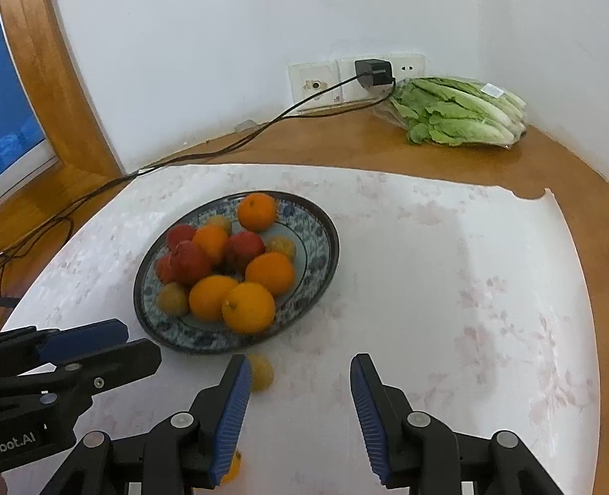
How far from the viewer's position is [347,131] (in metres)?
0.437

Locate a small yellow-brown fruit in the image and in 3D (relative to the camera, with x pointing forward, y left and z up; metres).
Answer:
(264, 371), at (0.168, 0.024, -0.072)

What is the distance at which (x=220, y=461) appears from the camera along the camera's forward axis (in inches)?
2.43

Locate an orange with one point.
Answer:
[233, 469]

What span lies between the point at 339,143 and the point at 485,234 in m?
0.243

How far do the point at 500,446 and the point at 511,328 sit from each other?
0.151m

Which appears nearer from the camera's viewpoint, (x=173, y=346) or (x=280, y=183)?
(x=173, y=346)

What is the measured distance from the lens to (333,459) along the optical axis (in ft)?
0.457

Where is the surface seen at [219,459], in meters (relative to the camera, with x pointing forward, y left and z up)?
(0.062, 0.022, -0.053)

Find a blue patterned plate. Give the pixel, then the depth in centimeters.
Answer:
[322,259], 23.3 centimeters

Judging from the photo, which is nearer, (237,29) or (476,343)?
(476,343)

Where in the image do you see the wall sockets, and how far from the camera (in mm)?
[346,93], 515 mm

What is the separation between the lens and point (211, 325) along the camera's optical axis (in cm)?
20.9

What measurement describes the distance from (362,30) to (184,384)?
59.1cm

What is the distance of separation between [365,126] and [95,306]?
17.16 inches

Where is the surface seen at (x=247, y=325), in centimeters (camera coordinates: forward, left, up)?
(17.6, 3.4, -4.6)

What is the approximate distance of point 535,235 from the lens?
230 millimetres

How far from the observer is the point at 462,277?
0.699 ft

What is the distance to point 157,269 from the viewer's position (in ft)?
0.749

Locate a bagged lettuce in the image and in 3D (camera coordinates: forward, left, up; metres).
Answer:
[461,110], at (0.360, -0.219, 0.200)

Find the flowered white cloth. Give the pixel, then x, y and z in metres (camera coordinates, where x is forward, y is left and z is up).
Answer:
[476, 273], at (0.213, -0.135, -0.017)

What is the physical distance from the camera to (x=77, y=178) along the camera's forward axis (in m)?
0.435

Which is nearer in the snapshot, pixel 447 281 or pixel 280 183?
pixel 447 281
